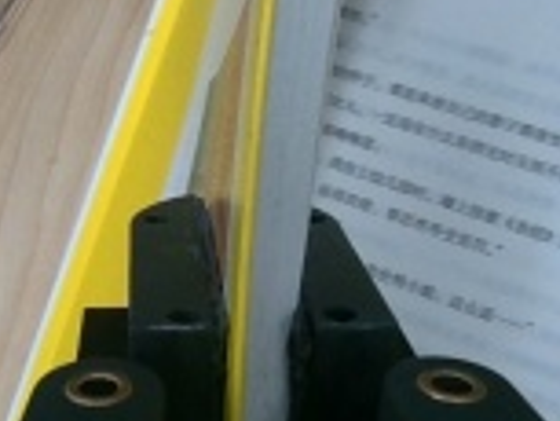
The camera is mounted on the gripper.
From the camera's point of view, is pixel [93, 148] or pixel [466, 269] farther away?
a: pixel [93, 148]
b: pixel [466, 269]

a

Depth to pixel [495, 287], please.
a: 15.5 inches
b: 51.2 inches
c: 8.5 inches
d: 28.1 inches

c

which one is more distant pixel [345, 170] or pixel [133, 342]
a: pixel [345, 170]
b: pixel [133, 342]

a

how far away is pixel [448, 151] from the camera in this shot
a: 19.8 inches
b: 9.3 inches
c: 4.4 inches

b

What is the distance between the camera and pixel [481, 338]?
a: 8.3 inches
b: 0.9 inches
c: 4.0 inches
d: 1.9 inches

a

